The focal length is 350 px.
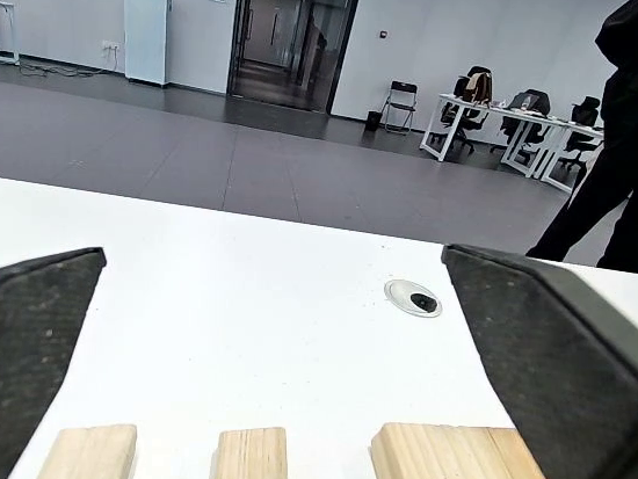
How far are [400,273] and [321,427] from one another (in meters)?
0.25

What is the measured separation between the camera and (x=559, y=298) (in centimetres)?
6.3

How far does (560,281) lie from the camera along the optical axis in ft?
0.22

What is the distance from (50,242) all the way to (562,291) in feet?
1.32

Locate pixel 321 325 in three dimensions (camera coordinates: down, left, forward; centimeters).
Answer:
(7.9, -0.2, 32.0)

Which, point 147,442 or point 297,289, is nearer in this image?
point 147,442

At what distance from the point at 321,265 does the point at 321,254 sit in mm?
23

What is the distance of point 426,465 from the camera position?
198mm

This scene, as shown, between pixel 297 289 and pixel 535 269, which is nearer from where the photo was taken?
pixel 535 269

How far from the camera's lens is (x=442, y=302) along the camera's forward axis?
0.41 m

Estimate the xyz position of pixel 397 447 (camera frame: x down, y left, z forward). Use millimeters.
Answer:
(119, -45, 203)

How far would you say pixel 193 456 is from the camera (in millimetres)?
192

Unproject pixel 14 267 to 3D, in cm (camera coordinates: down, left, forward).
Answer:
(0.5, 5.8, 6.3)

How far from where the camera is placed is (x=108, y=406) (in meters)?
0.20

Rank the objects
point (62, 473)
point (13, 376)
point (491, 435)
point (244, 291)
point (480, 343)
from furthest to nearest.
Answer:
point (244, 291), point (491, 435), point (62, 473), point (480, 343), point (13, 376)

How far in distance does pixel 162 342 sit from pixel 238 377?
0.212 ft

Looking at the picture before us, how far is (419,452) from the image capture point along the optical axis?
204mm

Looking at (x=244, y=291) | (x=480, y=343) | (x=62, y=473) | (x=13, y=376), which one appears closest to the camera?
(x=13, y=376)

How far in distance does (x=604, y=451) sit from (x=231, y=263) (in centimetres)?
34.6

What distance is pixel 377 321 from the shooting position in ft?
1.14

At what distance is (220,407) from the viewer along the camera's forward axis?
0.22 metres

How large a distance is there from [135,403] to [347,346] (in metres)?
0.17

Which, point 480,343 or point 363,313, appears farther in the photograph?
point 363,313
